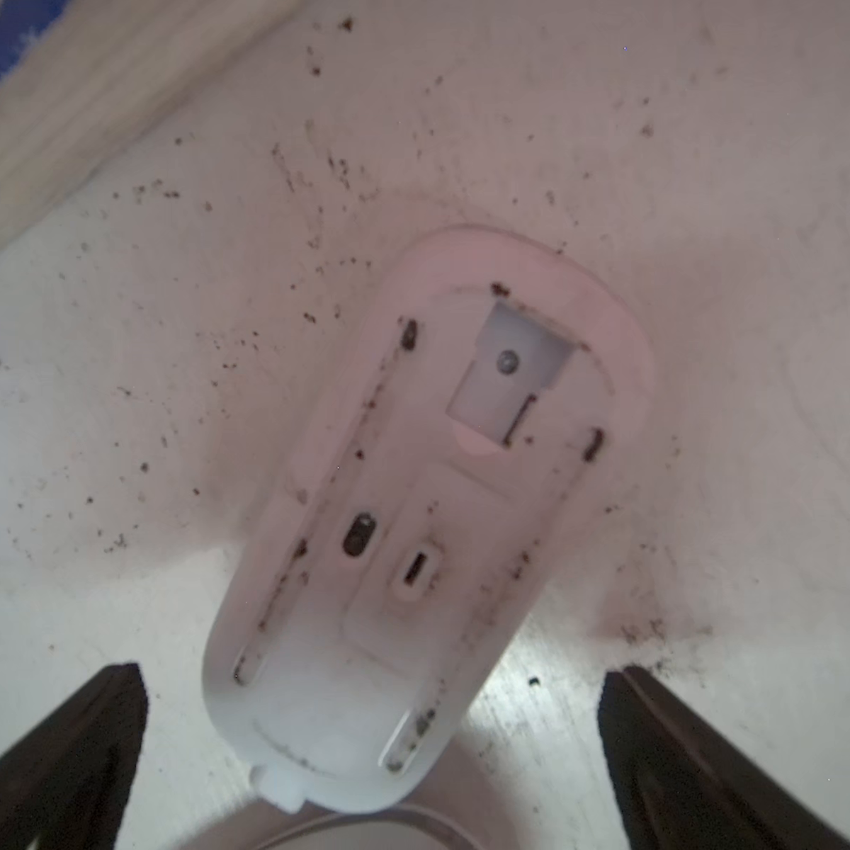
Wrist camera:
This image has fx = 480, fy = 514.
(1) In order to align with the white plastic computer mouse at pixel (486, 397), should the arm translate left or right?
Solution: right
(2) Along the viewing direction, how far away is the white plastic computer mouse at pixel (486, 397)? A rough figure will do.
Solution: about 3 in
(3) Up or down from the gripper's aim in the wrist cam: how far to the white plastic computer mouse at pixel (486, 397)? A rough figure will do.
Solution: up: 2 in
